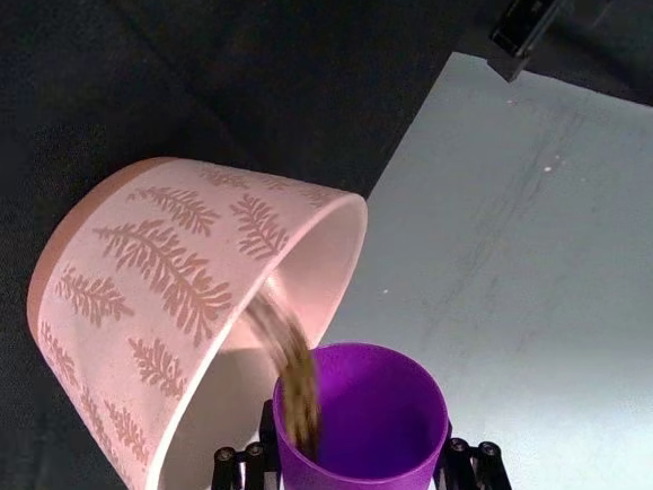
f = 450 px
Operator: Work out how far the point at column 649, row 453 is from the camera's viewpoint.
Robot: 25.8 inches
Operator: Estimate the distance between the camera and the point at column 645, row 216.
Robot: 28.4 inches
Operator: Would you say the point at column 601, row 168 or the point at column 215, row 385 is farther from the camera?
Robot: the point at column 601, row 168
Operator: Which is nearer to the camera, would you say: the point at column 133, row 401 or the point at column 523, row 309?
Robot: the point at column 133, row 401
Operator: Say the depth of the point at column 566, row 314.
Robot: 28.0 inches
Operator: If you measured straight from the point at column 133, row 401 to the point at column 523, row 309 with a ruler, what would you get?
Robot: 28.2 inches
